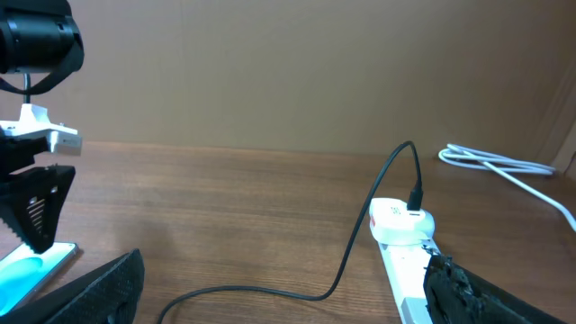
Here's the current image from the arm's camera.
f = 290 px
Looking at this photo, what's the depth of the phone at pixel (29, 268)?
Depth: 31 centimetres.
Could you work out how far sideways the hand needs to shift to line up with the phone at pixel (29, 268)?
From here, 28 centimetres to the left.
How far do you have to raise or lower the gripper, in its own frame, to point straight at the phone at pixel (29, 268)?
Just 16 centimetres down.
